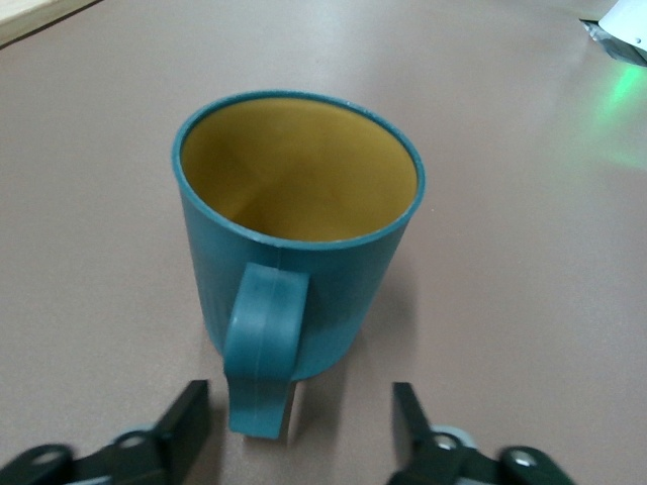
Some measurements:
**I want to know how far pixel (x=88, y=419) is from the camera. Report lengths in mm. Answer in a sentence.**
Pixel (x=88, y=419) sits about 148 mm away.

**Answer this for the image: pixel (x=601, y=71) closer to the camera than the cup at pixel (x=299, y=227)?**
No

**What's the distance from my viewpoint to pixel (x=545, y=130) (mm)? Tell me briefly.**
Roughly 368 mm.

**How much distance separates the camera from pixel (x=525, y=397) (mm)? Tell me briefly.**
Looks like 182 mm.

